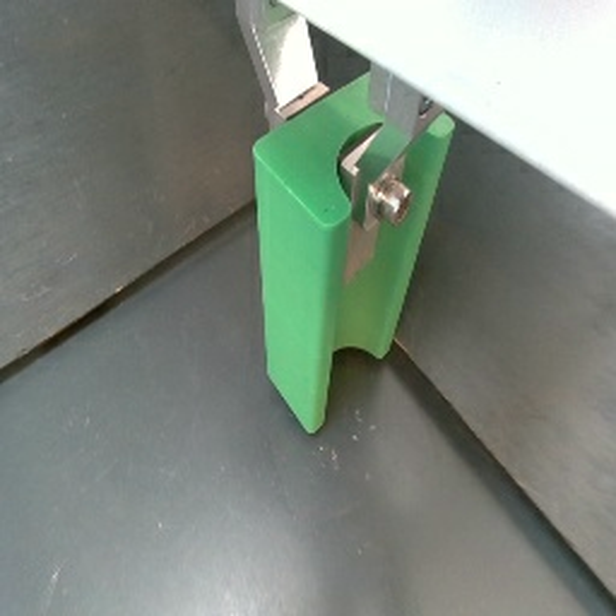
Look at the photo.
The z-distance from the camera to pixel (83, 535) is 0.166 m.
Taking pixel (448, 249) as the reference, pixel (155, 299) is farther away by 0.040 m.
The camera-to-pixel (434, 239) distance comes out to 0.189 m.
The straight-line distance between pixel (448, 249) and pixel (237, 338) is 0.117 m.
